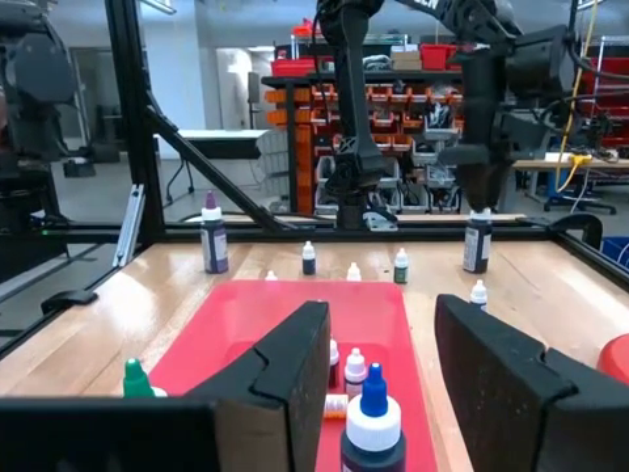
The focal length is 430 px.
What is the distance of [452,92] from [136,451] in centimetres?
207.5

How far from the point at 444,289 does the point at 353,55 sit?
1.321 feet

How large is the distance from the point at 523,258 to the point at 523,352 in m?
0.65

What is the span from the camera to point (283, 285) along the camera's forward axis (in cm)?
44.2

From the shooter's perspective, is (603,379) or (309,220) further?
(309,220)

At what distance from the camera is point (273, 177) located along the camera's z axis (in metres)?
2.59

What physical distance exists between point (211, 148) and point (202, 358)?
316.9 centimetres

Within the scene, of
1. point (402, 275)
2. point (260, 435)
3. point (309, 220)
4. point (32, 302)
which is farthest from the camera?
point (32, 302)

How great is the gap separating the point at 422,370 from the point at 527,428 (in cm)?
35.9

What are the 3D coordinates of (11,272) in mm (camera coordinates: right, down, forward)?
(-1697, 203, 2477)

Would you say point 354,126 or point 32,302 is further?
point 32,302

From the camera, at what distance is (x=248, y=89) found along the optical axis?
14.139 feet

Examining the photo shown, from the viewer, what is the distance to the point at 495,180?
551mm

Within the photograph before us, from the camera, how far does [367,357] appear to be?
42.1 cm

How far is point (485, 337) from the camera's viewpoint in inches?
3.05

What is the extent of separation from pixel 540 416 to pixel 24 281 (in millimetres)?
2939

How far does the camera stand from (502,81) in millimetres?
519

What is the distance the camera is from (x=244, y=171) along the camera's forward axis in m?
3.39

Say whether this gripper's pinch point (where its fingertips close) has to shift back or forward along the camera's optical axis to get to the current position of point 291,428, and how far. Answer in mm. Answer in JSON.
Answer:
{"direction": "back", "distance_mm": 47}

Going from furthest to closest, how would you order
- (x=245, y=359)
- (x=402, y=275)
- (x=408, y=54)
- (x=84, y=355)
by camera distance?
(x=408, y=54)
(x=402, y=275)
(x=84, y=355)
(x=245, y=359)

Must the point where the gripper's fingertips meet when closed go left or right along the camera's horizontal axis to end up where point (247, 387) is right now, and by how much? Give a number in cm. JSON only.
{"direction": "left", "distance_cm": 2.7}

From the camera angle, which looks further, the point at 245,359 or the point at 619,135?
the point at 619,135

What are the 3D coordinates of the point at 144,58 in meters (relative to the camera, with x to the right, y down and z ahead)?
(-0.268, -0.282, 0.691)

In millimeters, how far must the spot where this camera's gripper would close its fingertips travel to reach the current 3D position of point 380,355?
334

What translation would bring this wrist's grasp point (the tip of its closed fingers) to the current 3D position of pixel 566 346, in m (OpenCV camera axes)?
(0.245, 0.096, 0.314)

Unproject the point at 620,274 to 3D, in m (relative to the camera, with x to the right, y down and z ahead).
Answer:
(0.424, 0.054, 0.558)

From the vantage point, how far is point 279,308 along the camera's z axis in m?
0.45
